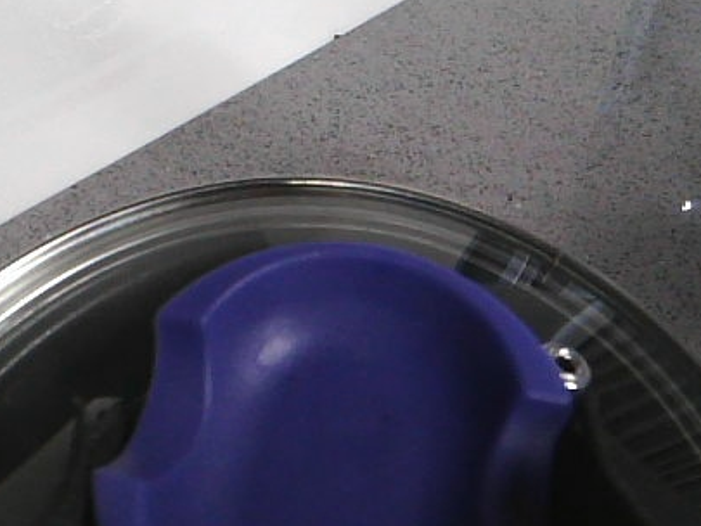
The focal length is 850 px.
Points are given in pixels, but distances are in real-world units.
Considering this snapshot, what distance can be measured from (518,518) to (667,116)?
37.7 centimetres

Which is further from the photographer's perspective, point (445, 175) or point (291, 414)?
point (445, 175)

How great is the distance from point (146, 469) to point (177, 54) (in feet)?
1.03

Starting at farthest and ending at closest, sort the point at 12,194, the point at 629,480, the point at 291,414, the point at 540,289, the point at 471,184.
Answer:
1. the point at 471,184
2. the point at 12,194
3. the point at 540,289
4. the point at 291,414
5. the point at 629,480

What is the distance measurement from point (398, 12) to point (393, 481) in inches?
16.23

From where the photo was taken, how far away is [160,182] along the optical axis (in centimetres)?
39.0

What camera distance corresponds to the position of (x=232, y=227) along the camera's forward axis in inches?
7.81

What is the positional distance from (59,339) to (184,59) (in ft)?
0.79

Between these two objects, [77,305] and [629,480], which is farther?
[77,305]

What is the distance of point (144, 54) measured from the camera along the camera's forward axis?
0.37 m

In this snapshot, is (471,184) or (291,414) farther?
(471,184)

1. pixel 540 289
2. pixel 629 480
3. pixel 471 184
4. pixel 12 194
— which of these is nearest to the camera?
pixel 629 480

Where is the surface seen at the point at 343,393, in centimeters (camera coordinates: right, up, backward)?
(-0.1, -1.8, -12.0)

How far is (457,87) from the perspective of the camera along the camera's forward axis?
1.472 feet

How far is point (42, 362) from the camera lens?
17.6 cm

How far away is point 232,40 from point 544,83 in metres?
0.17

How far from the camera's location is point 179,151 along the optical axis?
40.4 centimetres

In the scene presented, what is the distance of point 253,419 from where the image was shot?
0.12 metres

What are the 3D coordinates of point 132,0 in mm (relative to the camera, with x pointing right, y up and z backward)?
(-91, 110, -352)

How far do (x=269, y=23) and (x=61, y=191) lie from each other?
0.13 meters

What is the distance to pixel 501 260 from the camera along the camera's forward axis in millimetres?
189

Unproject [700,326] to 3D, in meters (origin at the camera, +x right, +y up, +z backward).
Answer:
(0.143, -0.026, -0.355)

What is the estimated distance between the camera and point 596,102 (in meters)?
0.45
